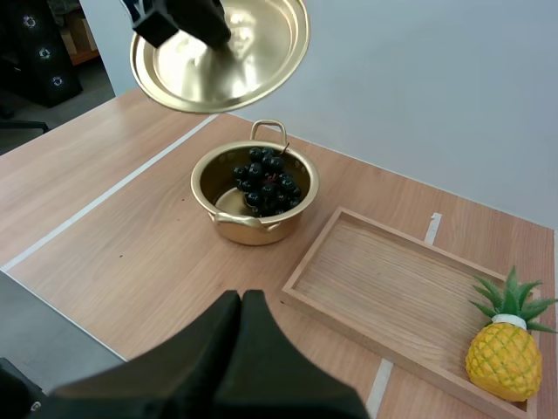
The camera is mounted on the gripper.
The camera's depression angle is 46 degrees.
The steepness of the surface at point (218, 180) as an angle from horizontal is 78 degrees.
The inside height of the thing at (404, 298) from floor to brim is 16 mm.
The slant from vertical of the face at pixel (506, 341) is 66 degrees.
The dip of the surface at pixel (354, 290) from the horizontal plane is 1 degree.
